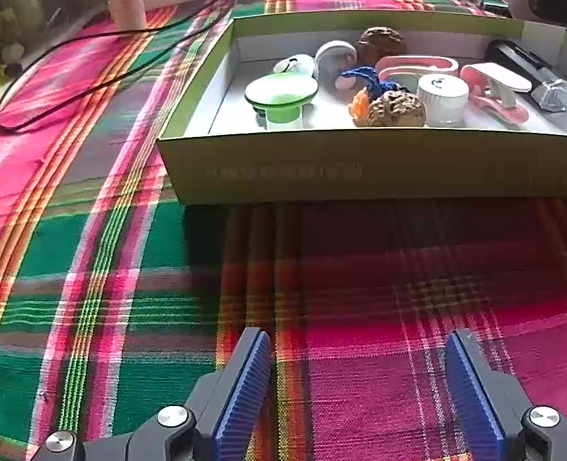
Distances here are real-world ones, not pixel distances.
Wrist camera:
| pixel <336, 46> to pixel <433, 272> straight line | 5.9in. |
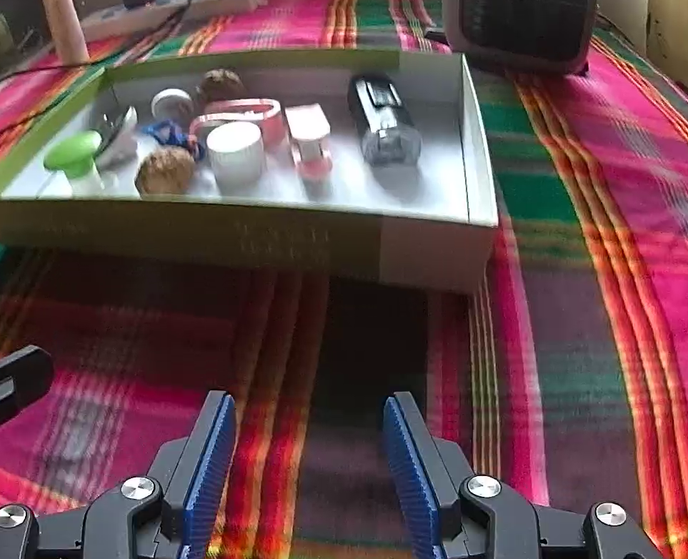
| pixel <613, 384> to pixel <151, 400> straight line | 6.4in. |
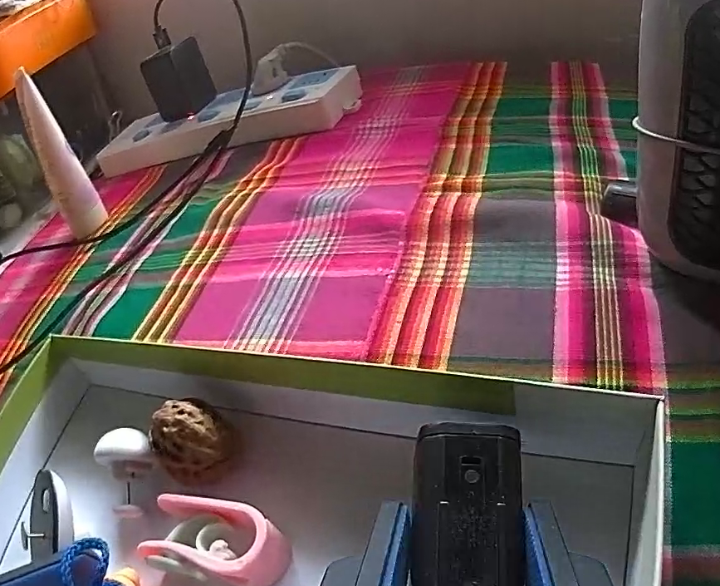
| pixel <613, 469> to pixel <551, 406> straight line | 1.3in. |
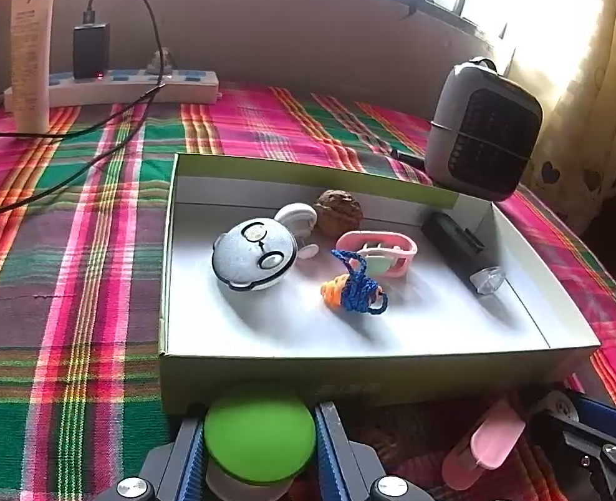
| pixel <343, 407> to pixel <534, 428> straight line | 4.1in. |
